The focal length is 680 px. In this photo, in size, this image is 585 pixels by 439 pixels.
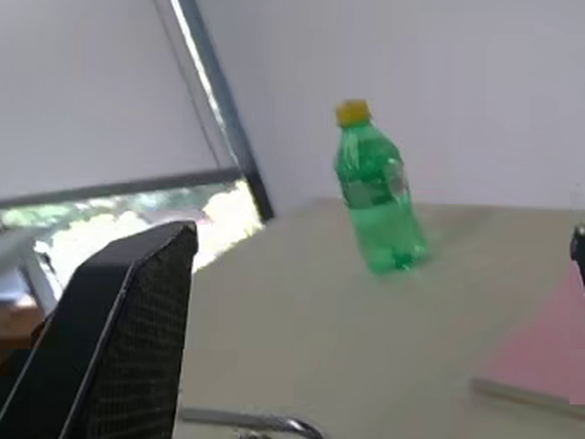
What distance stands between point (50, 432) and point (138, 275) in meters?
0.022

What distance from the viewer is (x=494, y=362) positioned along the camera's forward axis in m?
0.460

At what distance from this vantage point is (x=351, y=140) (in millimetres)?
646

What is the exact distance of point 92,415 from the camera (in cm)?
6.2

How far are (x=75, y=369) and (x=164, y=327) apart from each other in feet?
0.071

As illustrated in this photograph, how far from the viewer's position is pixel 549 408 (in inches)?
16.31

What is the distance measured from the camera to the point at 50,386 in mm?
62

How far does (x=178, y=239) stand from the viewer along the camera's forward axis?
94 mm

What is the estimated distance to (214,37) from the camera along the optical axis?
105.3 cm

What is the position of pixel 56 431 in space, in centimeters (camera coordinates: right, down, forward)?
(-2.0, 1.8, 5.8)

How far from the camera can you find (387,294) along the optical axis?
616 mm

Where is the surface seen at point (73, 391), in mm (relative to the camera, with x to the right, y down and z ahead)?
(-20, 16, 61)

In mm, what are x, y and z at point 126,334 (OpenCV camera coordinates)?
(-17, 12, 71)

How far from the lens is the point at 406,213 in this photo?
649mm
